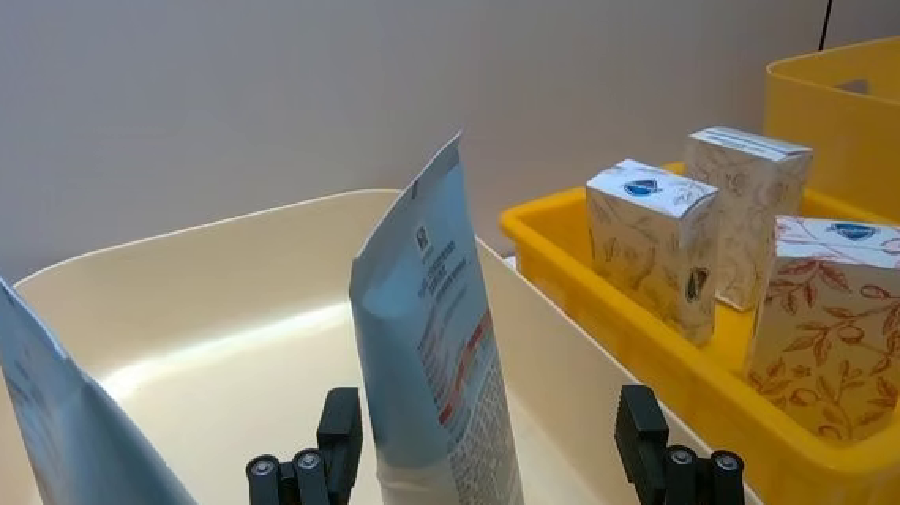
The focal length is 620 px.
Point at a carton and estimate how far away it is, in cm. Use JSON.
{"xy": [654, 220], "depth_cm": 30.3}
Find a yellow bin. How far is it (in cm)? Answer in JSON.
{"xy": [834, 496], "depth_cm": 21.1}
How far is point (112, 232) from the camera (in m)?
0.358
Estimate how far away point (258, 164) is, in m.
0.375
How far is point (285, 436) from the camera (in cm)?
32.9
